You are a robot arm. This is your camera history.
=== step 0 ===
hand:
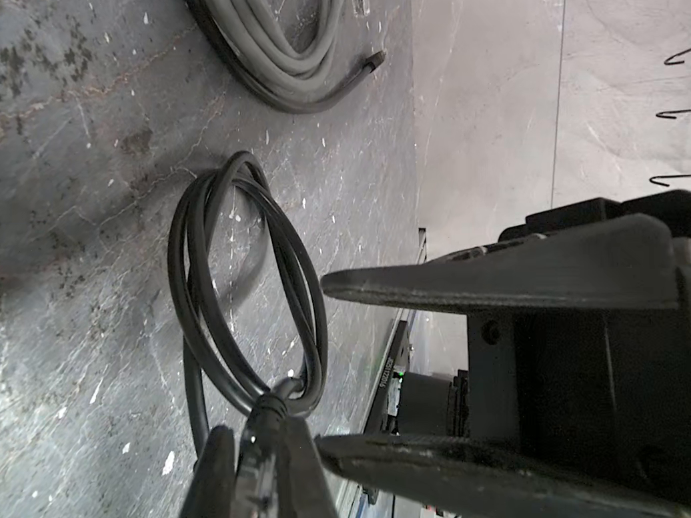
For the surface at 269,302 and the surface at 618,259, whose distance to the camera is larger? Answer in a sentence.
It would be the surface at 269,302.
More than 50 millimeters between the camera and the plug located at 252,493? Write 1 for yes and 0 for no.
1
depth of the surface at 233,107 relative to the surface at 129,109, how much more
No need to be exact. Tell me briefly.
Something like 59 millimeters.
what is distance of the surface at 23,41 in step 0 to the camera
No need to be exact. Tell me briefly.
Approximately 94 millimeters.
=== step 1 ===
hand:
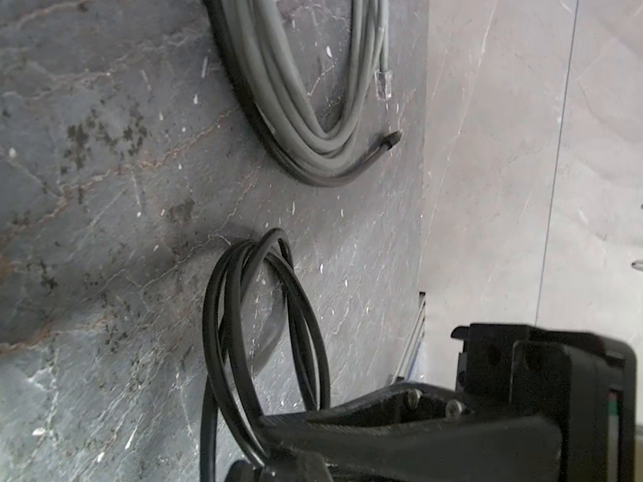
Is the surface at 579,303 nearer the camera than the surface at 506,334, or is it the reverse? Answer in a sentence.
The closer one is the surface at 506,334.
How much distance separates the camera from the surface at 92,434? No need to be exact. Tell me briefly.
Somewhere near 117 millimeters.
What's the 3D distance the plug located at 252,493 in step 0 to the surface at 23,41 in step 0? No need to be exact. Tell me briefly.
Around 109 millimeters, point to point.
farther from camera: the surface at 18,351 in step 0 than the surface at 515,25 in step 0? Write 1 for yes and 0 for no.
0
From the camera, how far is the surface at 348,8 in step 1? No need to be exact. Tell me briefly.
Looks like 294 millimeters.
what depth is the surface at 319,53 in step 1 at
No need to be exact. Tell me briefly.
Around 253 millimeters.
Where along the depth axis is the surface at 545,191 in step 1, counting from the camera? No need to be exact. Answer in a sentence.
The camera is 663 millimeters from the surface at 545,191 in step 1.
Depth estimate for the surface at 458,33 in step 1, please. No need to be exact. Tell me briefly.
640 millimeters from the camera.
